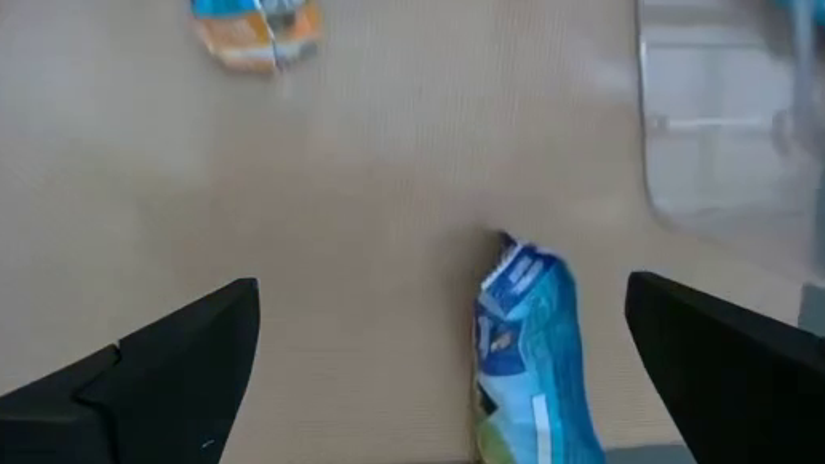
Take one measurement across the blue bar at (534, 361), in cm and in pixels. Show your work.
True size ≈ 3.8 cm
Edges: (473, 373), (582, 352)
Size in pixels = sqrt((582 - 473)^2 + (373 - 352)^2) = 111 px
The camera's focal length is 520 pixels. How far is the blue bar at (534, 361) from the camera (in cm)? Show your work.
Distance from the camera = focal length * true size / size in pixels = 520 * 3.8 / 111 = 17.8 cm
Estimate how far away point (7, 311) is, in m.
0.156
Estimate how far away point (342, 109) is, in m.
0.171
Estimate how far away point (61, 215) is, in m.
0.155
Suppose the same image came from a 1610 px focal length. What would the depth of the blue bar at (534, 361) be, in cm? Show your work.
Distance from the camera = focal length * true size / size in pixels = 1610 * 3.8 / 111 = 55.1 cm
